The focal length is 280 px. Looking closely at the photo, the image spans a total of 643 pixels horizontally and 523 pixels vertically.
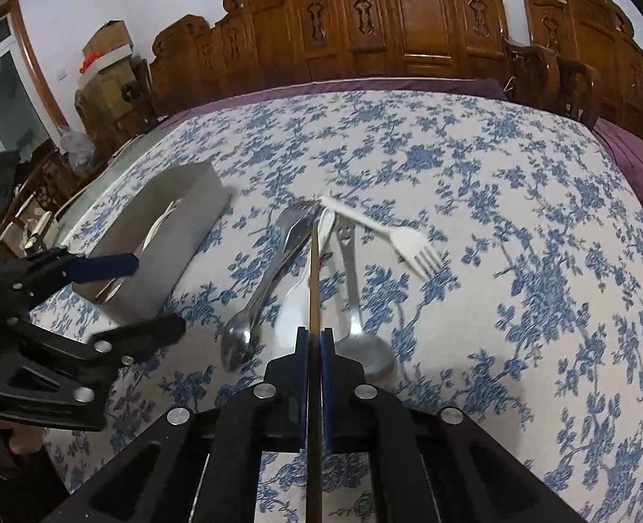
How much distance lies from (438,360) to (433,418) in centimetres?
10.2

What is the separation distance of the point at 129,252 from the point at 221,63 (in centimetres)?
143.3

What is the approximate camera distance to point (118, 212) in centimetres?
42.6

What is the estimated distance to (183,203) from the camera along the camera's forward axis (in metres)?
0.25

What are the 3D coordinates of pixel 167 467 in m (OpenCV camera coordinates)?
(-0.036, 0.048, 0.044)

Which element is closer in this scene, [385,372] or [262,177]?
[385,372]

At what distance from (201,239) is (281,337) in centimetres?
16.8

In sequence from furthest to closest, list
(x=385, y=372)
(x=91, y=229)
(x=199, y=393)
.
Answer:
(x=91, y=229) → (x=199, y=393) → (x=385, y=372)

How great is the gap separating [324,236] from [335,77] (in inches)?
44.56

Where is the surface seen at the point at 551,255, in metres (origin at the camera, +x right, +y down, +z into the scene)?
(0.202, -0.007, 0.181)

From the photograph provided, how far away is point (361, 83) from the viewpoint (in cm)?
90.4

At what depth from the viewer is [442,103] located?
41.1 centimetres

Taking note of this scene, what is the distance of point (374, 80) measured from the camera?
35.83 inches

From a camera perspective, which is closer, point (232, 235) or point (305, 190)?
point (232, 235)

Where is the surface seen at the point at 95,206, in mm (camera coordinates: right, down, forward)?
(-521, -132, 476)

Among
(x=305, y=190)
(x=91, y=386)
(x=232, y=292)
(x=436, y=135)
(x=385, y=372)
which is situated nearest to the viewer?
(x=91, y=386)

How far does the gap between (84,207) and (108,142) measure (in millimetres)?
1270

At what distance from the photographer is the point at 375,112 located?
1.372 feet

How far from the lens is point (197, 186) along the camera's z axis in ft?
0.88

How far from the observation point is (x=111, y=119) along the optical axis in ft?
4.27

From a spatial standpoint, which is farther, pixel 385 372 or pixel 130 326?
pixel 385 372

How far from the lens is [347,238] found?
24.2cm

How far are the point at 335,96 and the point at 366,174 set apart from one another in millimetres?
334
